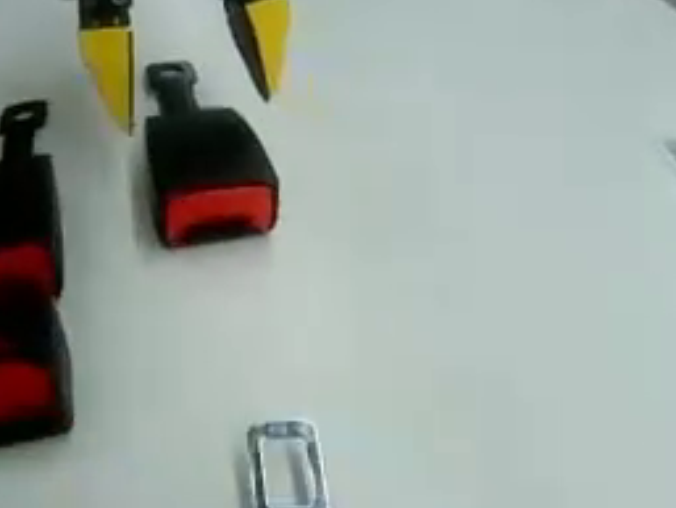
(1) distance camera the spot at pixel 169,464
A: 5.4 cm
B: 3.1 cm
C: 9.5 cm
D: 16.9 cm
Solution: D
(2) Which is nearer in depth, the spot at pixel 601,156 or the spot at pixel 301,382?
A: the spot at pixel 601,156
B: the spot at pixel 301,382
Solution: B
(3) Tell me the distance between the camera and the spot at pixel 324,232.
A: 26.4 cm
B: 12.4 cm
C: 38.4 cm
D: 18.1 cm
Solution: A
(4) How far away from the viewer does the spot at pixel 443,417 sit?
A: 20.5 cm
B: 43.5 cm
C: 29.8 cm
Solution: A
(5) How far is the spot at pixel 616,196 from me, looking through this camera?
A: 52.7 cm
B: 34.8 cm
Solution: B
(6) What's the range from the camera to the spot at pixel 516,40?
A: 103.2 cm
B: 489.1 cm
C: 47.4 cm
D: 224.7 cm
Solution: C
